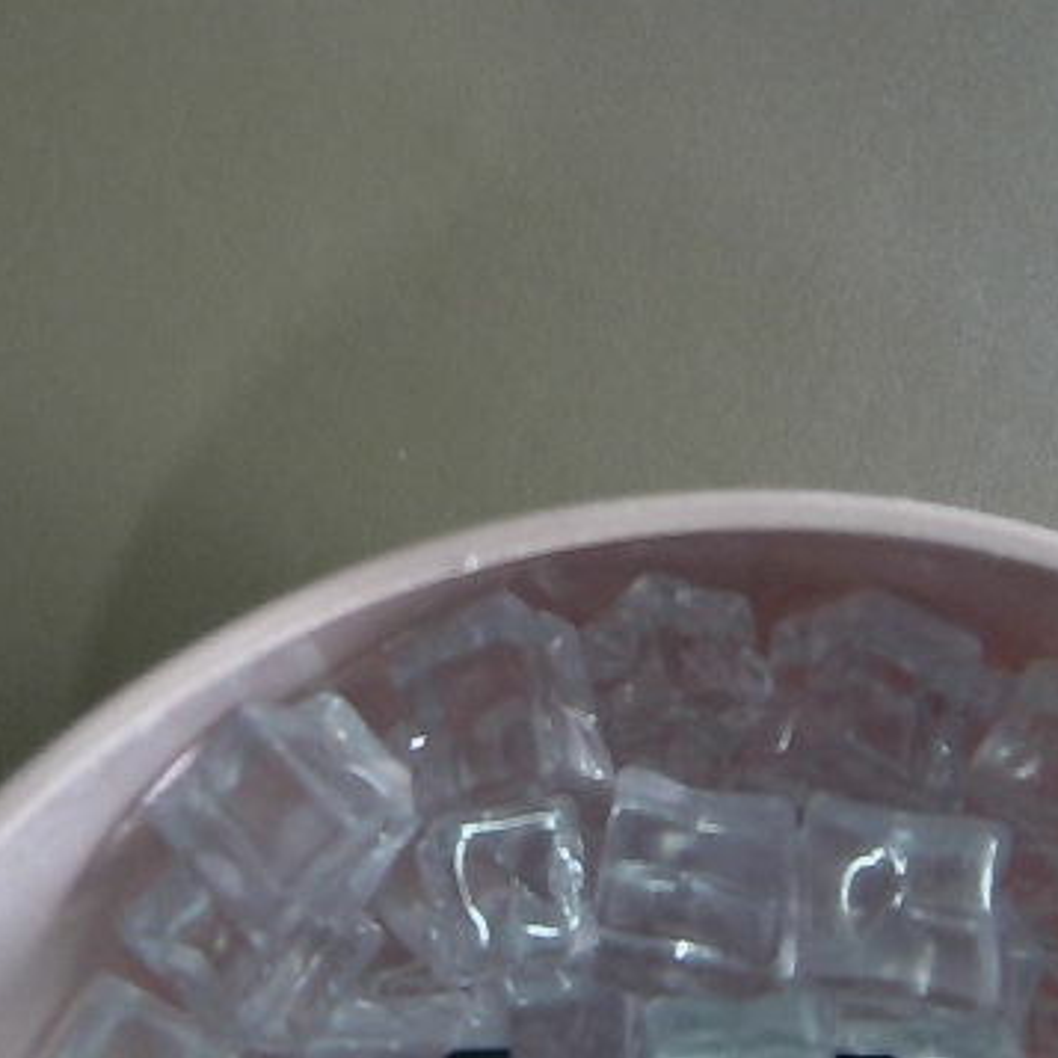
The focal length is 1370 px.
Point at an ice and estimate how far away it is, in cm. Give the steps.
Location: (700, 860)
Edges: (678, 990), (714, 792)
Apparent span = sqrt((714 - 678)^2 + (990 - 792)^2) = 201 px
Real span: about 2.5 cm
Depth = focal length * real span / apparent span = 1370 * 2.5 / 201 = 17.0 cm
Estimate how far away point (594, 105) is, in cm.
22.4
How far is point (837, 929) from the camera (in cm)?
16.9
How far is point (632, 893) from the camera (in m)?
0.17
